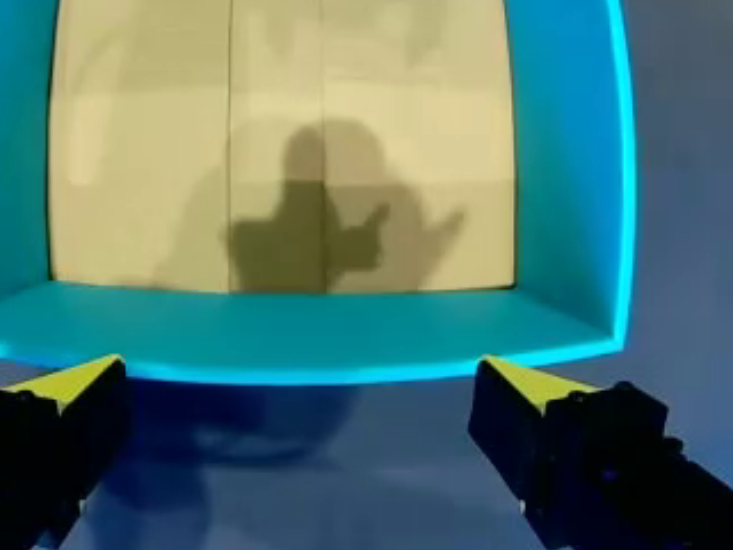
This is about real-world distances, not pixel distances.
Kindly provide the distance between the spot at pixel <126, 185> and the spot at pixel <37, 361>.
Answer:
Roughly 160 millimeters in a straight line.
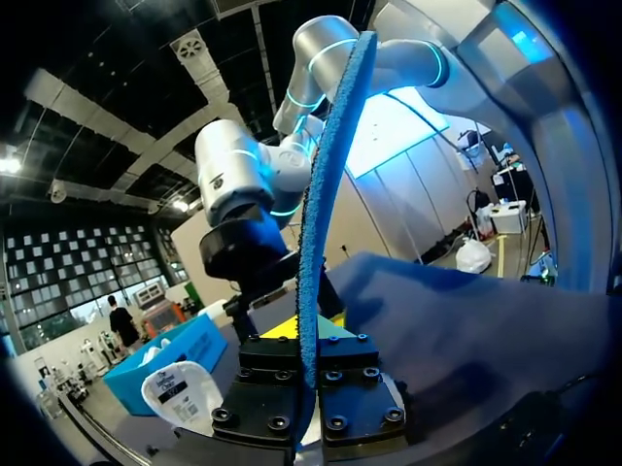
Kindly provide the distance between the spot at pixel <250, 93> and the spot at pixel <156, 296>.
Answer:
Roughly 5531 millimeters in a straight line.
